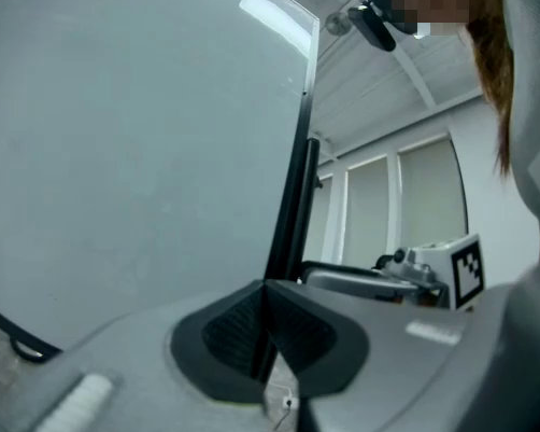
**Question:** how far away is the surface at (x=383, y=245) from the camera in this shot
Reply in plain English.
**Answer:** Maybe 71.1 inches.

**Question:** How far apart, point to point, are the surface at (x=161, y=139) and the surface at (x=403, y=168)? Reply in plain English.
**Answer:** About 96.5 inches, straight-line.

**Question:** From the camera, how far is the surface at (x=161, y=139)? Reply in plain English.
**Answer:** Maybe 4.3 inches.

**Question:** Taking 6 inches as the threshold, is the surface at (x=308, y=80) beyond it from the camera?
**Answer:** yep

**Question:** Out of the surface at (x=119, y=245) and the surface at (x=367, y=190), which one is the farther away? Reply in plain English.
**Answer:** The surface at (x=367, y=190) lies farther out.

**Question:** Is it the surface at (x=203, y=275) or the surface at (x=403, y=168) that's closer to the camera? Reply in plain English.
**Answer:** The surface at (x=203, y=275), it seems.

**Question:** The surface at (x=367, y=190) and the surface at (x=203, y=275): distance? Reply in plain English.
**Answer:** I get 98.8 inches.

